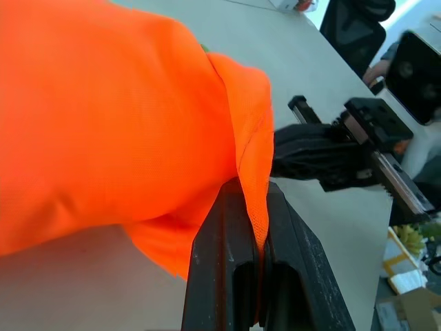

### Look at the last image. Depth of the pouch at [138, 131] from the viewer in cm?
9.4 cm

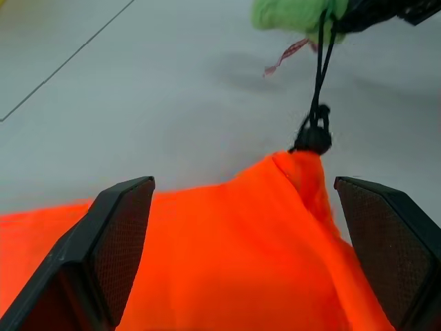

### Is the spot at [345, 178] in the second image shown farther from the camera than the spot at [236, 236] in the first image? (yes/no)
yes

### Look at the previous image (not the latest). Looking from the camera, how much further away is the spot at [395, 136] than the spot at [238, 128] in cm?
7.3 cm

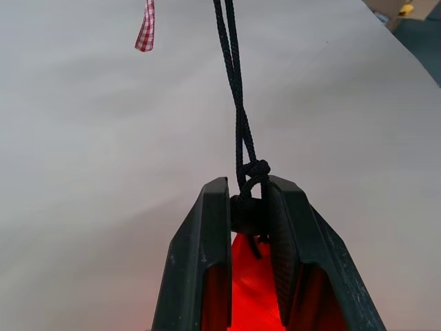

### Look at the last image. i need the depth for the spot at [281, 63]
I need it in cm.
20.0 cm

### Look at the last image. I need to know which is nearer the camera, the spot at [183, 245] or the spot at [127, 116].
the spot at [183, 245]

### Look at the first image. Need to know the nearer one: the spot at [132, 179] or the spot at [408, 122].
the spot at [132, 179]

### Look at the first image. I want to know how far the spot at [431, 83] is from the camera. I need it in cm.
15.0 cm

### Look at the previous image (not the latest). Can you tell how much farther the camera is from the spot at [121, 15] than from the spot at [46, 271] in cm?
24.9 cm

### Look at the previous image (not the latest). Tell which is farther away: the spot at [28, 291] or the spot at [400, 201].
the spot at [400, 201]

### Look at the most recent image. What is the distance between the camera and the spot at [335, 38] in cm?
22.2 cm

